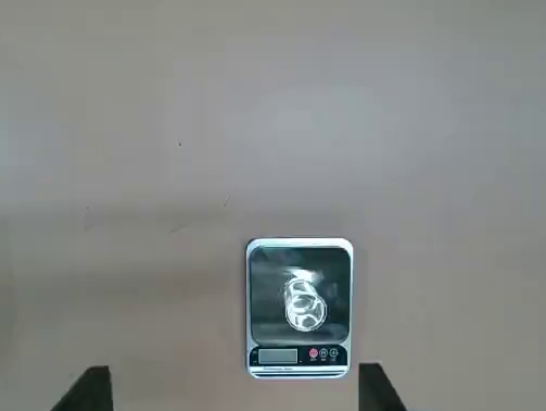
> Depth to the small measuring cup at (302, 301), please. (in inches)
Somewhere near 22.3 in.
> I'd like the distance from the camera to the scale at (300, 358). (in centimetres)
Around 58.5 cm.
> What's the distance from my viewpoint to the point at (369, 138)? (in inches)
Maybe 22.8 in.
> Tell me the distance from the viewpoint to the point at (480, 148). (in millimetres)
Its depth is about 588 mm.
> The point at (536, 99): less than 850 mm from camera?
Yes
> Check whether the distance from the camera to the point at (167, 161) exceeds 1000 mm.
No
